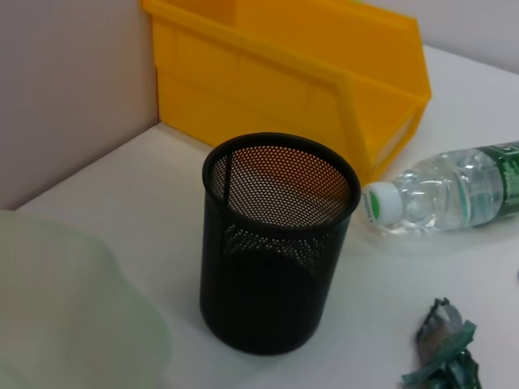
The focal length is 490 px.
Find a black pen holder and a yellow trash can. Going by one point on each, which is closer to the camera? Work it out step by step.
Black pen holder: at (280, 244), depth ≈ 23.5 cm
Yellow trash can: at (300, 73), depth ≈ 34.4 cm
Comparison: 23.5 < 34.4
Answer: black pen holder
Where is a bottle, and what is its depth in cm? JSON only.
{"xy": [442, 190], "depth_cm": 36.6}
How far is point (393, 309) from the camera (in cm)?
33.0
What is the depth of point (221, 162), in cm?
27.5
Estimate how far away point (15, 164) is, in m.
0.355
